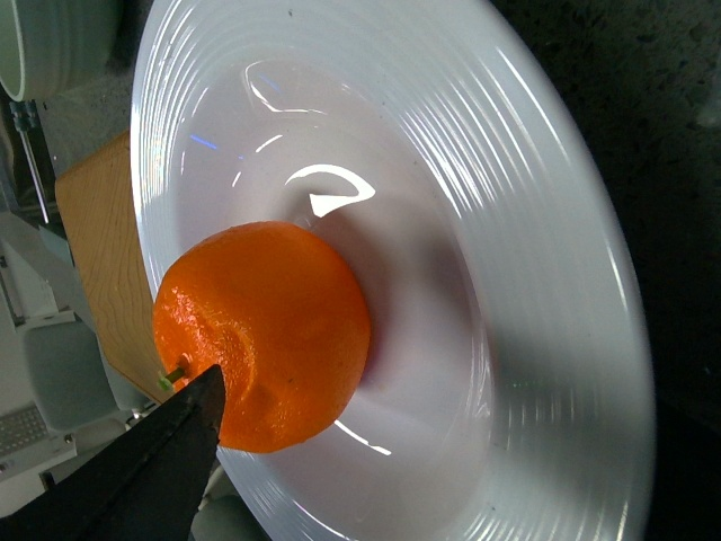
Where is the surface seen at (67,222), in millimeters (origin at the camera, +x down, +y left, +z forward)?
(-54, 299, 452)

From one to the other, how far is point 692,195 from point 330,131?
92 millimetres

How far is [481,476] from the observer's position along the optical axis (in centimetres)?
10.3

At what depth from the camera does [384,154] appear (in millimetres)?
123

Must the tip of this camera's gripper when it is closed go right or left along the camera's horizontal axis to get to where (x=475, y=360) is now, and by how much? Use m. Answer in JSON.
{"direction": "right", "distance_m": 0.024}

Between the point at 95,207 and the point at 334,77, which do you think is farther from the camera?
the point at 95,207

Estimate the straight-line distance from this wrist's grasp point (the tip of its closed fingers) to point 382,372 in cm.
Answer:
5.7

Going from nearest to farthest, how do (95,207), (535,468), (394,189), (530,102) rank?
(530,102) < (535,468) < (394,189) < (95,207)

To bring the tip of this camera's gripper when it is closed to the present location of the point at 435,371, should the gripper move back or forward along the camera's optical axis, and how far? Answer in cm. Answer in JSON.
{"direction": "forward", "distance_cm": 3.6}

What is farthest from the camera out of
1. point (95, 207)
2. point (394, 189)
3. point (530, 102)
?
point (95, 207)

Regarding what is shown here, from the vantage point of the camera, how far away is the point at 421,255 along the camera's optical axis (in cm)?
12.8

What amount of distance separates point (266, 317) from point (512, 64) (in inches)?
3.28

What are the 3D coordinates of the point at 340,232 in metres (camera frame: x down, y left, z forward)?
(-0.014, 0.007, 0.150)

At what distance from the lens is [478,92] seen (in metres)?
0.072

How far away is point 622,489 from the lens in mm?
74

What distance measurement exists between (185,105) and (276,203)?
46mm

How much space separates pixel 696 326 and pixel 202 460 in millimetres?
102

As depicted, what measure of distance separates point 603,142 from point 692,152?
16 mm

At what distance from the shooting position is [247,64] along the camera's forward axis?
128mm

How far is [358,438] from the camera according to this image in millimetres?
171

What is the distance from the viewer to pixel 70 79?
24.6cm

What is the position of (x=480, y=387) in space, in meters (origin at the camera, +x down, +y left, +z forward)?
(0.031, -0.033, 0.123)

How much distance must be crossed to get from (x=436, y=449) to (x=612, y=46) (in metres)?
0.116

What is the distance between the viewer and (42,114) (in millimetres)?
481

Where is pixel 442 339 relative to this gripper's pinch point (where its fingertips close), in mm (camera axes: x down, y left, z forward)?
(-4, -16, 30)

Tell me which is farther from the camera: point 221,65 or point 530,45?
point 221,65

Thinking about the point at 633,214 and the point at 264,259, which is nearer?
the point at 633,214
